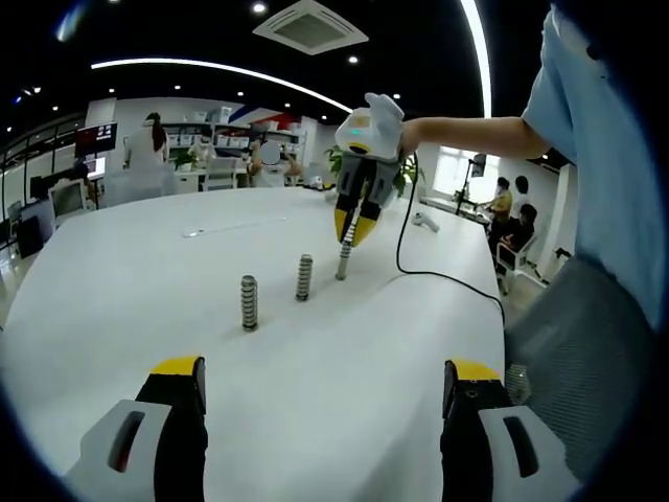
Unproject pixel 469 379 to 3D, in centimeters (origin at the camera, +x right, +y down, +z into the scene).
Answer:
(6.5, 5.5, 7.4)

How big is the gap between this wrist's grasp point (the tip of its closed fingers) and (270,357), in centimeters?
8.9

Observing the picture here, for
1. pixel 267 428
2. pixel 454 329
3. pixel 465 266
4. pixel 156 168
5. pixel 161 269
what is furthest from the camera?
pixel 156 168

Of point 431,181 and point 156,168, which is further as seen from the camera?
point 431,181

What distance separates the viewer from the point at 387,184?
26.9 cm

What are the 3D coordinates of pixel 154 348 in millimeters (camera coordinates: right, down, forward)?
(-163, 84, 146)

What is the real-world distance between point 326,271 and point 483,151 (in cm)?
33.7

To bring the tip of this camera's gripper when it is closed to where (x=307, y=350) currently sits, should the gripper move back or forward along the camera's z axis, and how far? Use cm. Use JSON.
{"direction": "forward", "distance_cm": 7.9}

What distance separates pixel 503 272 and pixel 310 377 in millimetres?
3181

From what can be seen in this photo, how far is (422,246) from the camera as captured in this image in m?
0.57

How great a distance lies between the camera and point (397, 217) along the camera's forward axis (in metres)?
0.91

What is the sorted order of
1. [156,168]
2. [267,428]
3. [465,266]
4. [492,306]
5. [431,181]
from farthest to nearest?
[431,181] → [156,168] → [465,266] → [492,306] → [267,428]

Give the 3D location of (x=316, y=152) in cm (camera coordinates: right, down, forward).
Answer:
(-35.6, -329.3, 624.1)

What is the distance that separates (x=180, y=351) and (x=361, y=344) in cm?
17.7

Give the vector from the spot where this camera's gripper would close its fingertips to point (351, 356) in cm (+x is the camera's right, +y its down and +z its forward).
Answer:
(1.9, 3.4, 7.9)

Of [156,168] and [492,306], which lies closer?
[492,306]

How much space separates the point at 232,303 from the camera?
238 mm

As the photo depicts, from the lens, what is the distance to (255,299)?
19.6 cm

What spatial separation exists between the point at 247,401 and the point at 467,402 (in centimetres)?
14.6

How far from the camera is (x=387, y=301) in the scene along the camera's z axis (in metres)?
0.29

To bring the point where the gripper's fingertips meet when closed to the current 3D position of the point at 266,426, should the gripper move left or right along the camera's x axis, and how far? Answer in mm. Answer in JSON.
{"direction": "left", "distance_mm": 47}

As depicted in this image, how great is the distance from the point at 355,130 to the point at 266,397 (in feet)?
0.89

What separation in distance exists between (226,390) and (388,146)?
288 millimetres

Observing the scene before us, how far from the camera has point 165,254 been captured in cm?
31.1

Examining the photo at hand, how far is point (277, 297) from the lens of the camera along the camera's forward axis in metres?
0.27

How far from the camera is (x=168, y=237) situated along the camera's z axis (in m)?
0.38

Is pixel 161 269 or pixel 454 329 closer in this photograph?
pixel 454 329
